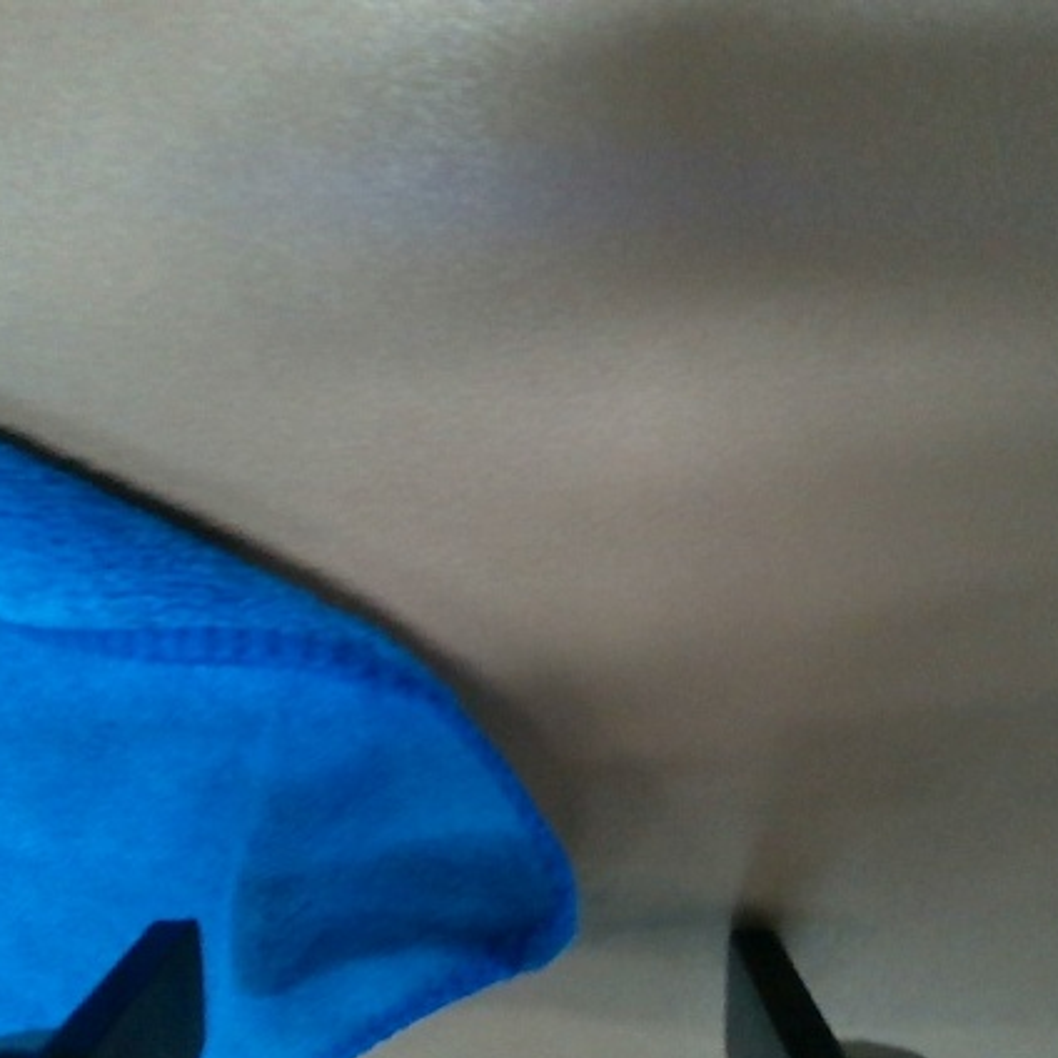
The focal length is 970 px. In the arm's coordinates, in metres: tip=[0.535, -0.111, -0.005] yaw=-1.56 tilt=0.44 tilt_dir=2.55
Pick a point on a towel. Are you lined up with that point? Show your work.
Towel: pixel (61, 799)
Spot straight below the gripper: (474, 954)
Error right in the picture ≈ -0.075 m
Error up in the picture ≈ 0.021 m
Picture right, in the arm's axes = (cos(yaw), sin(yaw)) = (cos(-1.56), sin(-1.56)) = (0.011, -1.000)
Picture up, in the arm's axes = (-sin(yaw), cos(yaw)) = (1.000, 0.011)
Move = error right × picture right + error up × picture up = -0.075 × (0.011, -1.000) + 0.021 × (1.000, 0.011) = (0.020, 0.075) m
Target = tip + move = (0.535, -0.111) + (0.020, 0.075) = (0.555, -0.036) m
Distance to move = √(0.020² + 0.075²) = 0.078 m
Lined up (within 0.02 m)? 0.078 ≥ 0.02, so no
